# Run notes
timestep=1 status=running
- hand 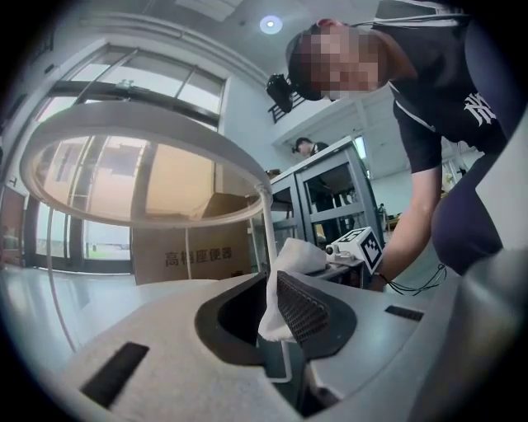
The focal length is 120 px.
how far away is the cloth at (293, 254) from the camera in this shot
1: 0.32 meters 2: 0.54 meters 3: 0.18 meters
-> 3
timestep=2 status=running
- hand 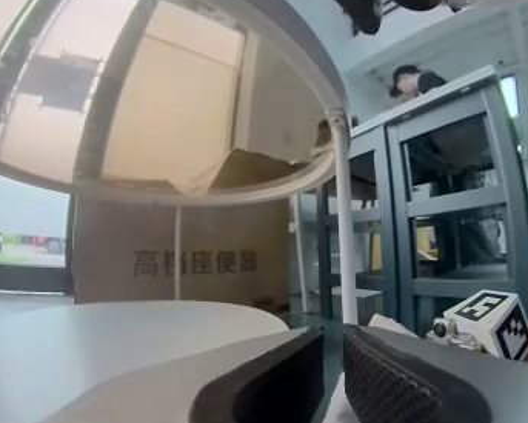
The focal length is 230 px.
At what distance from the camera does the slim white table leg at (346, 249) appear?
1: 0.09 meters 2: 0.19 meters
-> 2
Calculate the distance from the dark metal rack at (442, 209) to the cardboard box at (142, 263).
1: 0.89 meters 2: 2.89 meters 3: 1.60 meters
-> 1
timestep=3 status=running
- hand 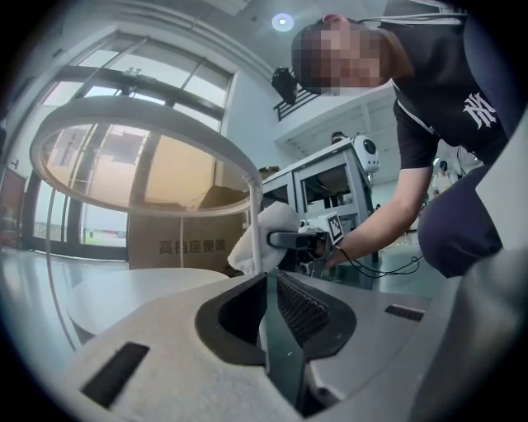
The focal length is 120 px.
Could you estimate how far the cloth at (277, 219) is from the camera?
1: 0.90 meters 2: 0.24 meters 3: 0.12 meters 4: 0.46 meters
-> 2
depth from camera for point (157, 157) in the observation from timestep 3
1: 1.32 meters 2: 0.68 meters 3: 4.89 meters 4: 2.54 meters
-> 1
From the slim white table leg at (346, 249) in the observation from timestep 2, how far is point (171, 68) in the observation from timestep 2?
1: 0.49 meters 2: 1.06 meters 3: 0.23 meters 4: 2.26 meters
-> 4
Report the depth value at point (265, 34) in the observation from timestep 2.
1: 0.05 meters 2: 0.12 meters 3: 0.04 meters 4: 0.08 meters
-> 2
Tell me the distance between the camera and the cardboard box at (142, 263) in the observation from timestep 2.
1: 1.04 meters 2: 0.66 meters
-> 2
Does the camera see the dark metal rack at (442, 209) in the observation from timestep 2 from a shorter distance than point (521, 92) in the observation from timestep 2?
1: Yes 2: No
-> 1
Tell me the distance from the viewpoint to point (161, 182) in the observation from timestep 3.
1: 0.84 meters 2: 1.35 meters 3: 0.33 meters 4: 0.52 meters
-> 2
